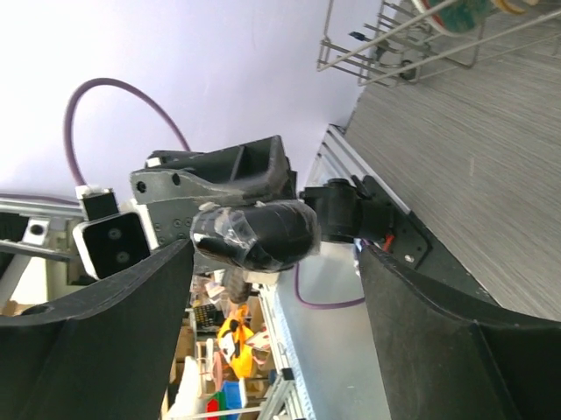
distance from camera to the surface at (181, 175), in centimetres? About 19.8 cm
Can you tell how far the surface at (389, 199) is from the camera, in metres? About 0.541 m
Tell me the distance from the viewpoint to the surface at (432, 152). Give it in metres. About 0.476 m
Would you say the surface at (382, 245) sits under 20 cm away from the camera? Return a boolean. False
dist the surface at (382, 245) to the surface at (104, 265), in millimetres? About 405 mm
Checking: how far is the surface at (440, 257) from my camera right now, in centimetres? About 44.3 cm
